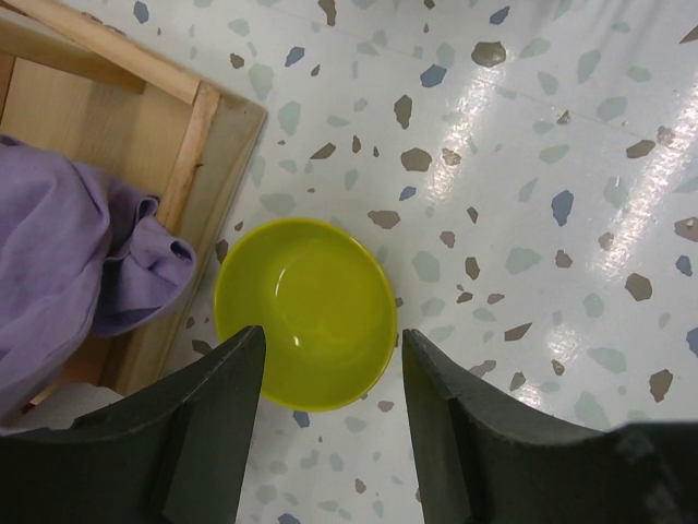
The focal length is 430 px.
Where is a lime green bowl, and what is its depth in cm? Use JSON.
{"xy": [299, 278], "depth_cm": 28.3}
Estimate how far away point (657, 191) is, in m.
0.23
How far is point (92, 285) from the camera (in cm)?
22.9
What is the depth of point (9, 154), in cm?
23.8
